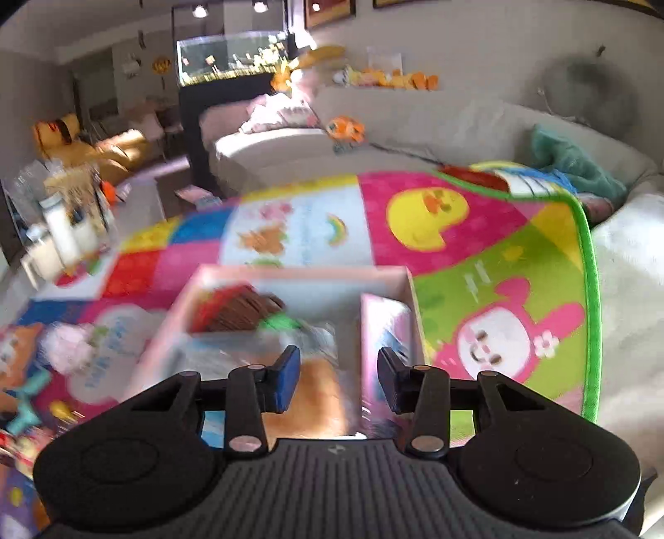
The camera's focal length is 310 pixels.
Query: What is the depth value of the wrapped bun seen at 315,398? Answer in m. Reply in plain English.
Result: Measured from the camera, the wrapped bun seen at 315,398 is 0.158 meters away.
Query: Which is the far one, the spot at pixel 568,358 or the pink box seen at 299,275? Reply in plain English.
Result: Out of the spot at pixel 568,358 and the pink box seen at 299,275, the one further from the camera is the pink box seen at 299,275.
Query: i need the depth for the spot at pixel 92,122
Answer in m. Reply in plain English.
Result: Relative to the camera, the spot at pixel 92,122 sits at a depth of 3.216 meters.
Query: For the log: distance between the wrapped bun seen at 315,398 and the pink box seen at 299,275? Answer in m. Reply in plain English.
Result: Straight-line distance, the wrapped bun seen at 315,398 to the pink box seen at 299,275: 0.134 meters.
